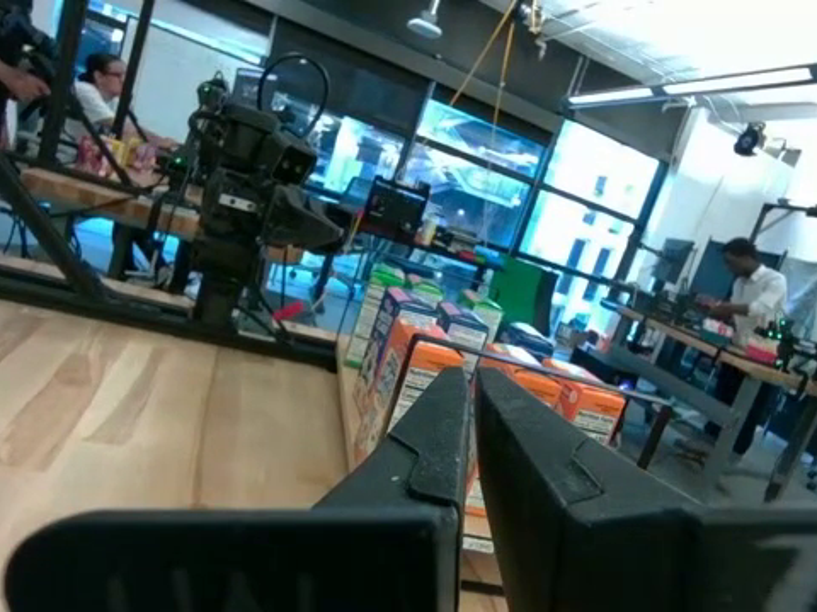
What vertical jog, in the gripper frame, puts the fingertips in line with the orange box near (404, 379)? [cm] Move 14.4 cm down.
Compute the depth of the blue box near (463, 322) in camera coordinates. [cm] It's 53.7 cm away.
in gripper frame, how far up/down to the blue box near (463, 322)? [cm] The gripper should go 15.1 cm down.
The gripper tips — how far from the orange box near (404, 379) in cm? Approximately 31.0 cm.
